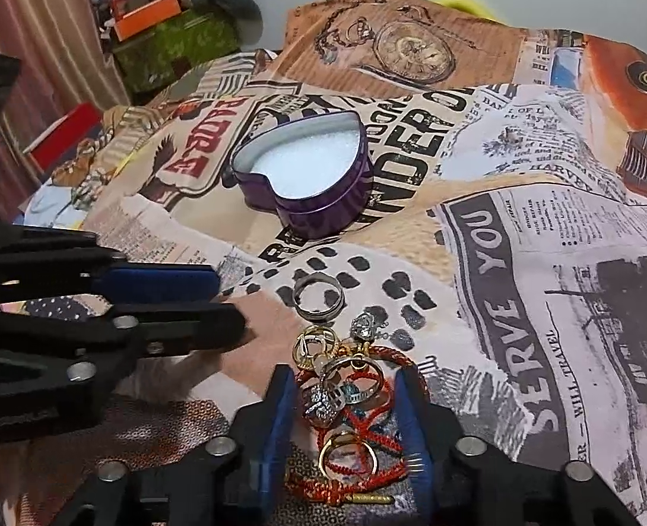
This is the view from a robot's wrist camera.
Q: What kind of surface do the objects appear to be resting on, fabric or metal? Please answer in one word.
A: Fabric
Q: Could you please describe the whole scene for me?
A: A small pile of rings, charms and red cord jewellery lies on a printed cloth, with an open purple heart-shaped tin behind it. Black gripper jaws with blue pads reach in from the left and the bottom of the view. Some brightly coloured items and a curtain can be seen in the background.
Q: how far away is the purple heart-shaped tin located at x=322, y=215 from the small silver charm located at x=365, y=324
Answer in a sentence.
A: My estimate is 9.5 cm.
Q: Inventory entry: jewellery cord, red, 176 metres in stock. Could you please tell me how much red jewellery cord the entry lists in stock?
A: The entry lists 176 metres of red jewellery cord in stock.
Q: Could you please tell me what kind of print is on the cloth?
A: Newspaper-style text and pictures
